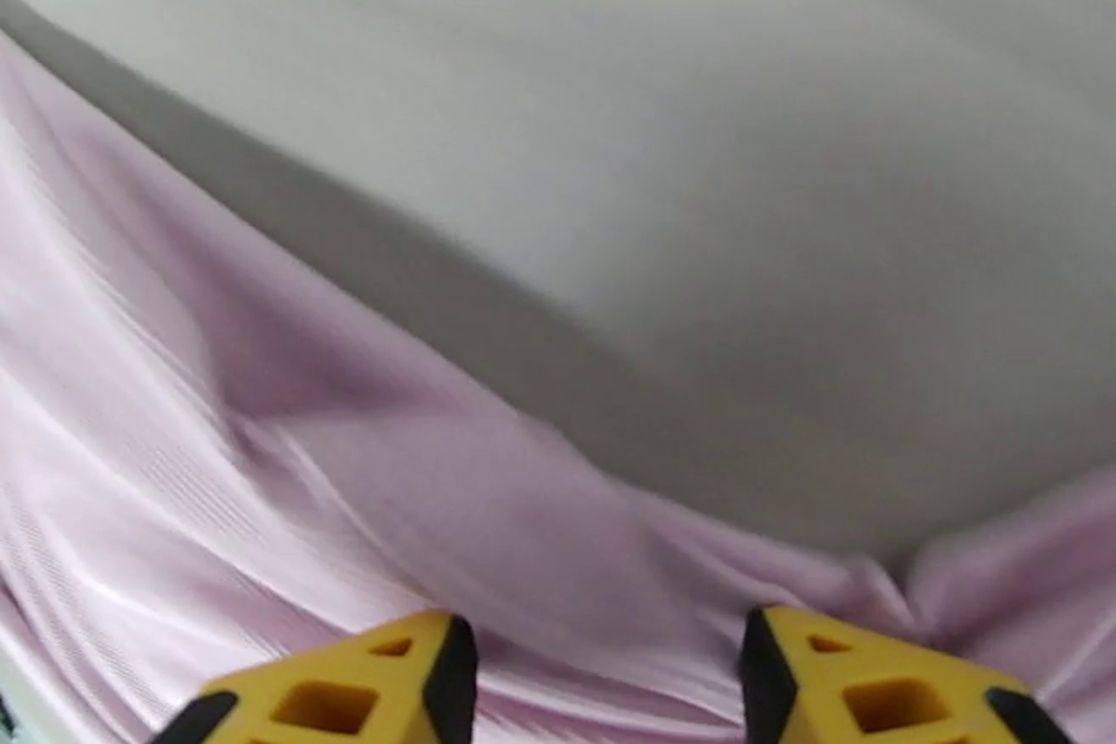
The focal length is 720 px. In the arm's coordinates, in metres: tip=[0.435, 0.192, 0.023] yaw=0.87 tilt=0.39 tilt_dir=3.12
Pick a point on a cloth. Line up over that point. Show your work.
Cloth: at (211, 469)
Spot straight below the gripper: (647, 621)
Gap right in the picture: about -0.079 m
Gap up in the picture: about 0.013 m
Picture right, in the arm's axes = (cos(yaw), sin(yaw)) = (cos(0.87), sin(0.87)) = (0.645, 0.764)
Picture up, in the arm's axes = (-sin(yaw), cos(yaw)) = (-0.764, 0.645)
Move = gap right * picture right + gap up * picture up = -0.079 * (0.645, 0.764) + 0.013 * (-0.764, 0.645) = (-0.061, -0.052) m
Target = tip + move = (0.435, 0.192) + (-0.061, -0.052) = (0.374, 0.140) m
Distance to move = sqrt((-0.061)^2 + (-0.052)^2) = 0.080 m
Lined up before the move (within 0.02 m)? 0.080 >= 0.02, so no
